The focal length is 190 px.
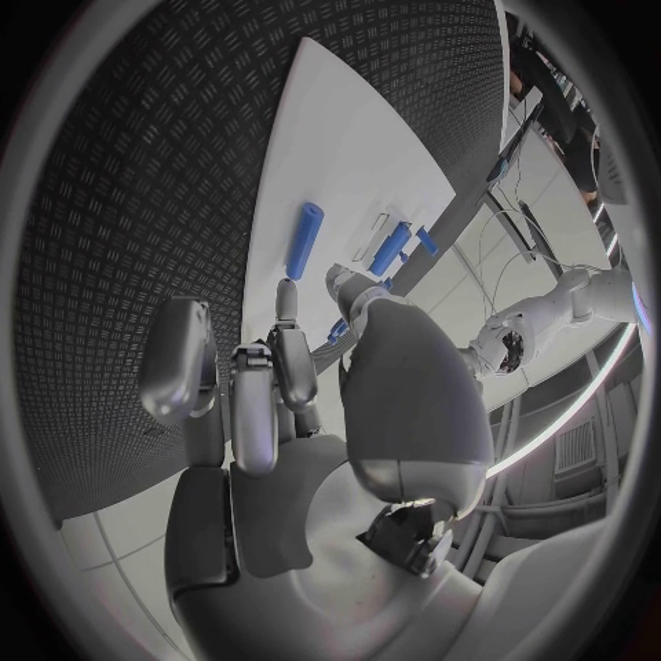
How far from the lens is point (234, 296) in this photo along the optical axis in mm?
140

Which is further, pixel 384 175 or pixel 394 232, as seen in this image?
pixel 394 232

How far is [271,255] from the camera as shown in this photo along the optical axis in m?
0.130

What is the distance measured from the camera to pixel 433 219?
1.016 ft

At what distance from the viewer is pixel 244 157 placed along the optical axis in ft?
0.232

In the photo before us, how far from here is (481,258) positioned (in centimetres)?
116.0

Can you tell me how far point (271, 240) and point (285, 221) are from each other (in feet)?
0.048

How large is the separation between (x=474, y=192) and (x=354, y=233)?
0.574 m

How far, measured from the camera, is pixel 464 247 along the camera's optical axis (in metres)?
1.239

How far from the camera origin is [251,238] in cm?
11.0

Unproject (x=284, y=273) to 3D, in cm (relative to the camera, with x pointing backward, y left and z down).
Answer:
(-15.4, 3.7, -3.8)

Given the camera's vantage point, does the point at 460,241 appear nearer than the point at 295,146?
No

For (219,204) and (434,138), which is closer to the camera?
(219,204)

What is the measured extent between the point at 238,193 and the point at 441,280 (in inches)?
70.32

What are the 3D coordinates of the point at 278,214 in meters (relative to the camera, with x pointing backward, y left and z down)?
(-0.107, 0.031, -0.058)

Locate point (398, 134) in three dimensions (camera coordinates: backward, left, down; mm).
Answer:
(-108, -55, -121)

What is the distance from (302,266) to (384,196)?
103 millimetres

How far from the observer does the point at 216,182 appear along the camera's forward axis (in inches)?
2.78

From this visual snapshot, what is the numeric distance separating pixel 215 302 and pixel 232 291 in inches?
0.59

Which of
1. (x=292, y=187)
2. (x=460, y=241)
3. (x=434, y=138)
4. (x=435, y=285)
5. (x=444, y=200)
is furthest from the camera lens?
(x=435, y=285)

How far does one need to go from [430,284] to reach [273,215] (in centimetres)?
178.5

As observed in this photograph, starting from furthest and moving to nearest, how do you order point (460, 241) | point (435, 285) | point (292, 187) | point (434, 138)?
point (435, 285) → point (460, 241) → point (434, 138) → point (292, 187)

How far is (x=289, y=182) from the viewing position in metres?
0.095
